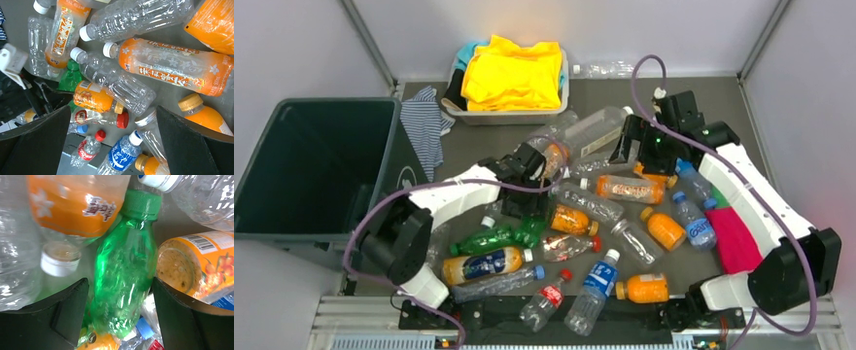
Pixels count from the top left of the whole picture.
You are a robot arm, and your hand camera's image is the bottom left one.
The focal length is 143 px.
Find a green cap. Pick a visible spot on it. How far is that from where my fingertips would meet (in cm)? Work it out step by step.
Where the fingertips would meet: pixel (119, 280), depth ~ 14.9 cm
Green cap: pixel (141, 205), depth ~ 10.2 cm
Forward = object depth - fingertip depth = 10.2 - 14.9 = -4.7 cm
Right of the fingertips ~ 1.6 cm
Down from the fingertips ~ -6.1 cm
Straight-line distance = sqrt(forward**2 + right**2 + down**2) = sqrt((-4.7)**2 + 1.6**2 + (-6.1)**2) = 7.9 cm
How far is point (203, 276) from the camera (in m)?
0.110
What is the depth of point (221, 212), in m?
0.102
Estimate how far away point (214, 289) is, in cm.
12.2
